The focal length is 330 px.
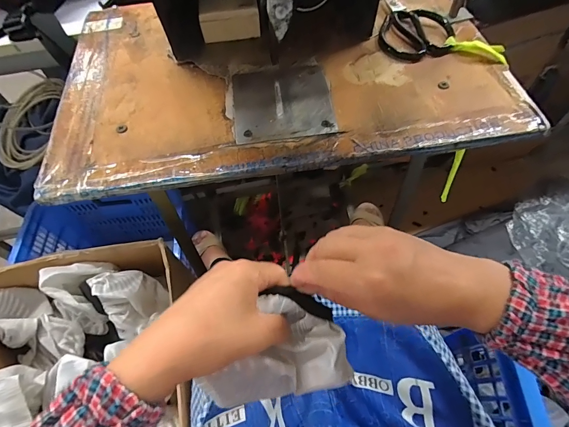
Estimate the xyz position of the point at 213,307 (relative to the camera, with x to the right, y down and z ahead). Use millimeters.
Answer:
(-49, 65, 229)

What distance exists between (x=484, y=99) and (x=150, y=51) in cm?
48.1

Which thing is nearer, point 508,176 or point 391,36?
point 391,36

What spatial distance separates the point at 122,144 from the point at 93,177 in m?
0.055

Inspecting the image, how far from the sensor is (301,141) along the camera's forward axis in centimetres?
40.0

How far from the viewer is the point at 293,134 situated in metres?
0.407

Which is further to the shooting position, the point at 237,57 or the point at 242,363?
the point at 237,57

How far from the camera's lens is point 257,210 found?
119.1 cm

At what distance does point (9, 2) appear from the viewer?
0.616m

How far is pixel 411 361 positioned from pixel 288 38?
1.577 feet

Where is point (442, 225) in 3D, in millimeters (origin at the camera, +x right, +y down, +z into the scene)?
(585, 43, 1226)

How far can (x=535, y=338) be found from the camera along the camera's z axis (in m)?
0.225

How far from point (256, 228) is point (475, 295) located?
973 millimetres

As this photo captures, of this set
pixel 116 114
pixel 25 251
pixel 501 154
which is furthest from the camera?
pixel 501 154

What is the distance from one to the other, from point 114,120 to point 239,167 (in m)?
0.192

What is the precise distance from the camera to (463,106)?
0.423 metres

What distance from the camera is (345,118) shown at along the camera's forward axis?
16.40 inches

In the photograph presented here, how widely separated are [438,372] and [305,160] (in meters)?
0.292

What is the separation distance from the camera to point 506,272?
0.247 m

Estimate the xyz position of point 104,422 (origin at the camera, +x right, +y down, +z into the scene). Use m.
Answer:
(-0.103, 0.119, 0.190)

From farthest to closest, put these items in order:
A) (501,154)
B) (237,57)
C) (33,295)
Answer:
(501,154) → (33,295) → (237,57)

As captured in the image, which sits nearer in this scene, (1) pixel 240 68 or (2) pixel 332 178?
(1) pixel 240 68

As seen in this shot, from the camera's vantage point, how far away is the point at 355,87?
0.446m
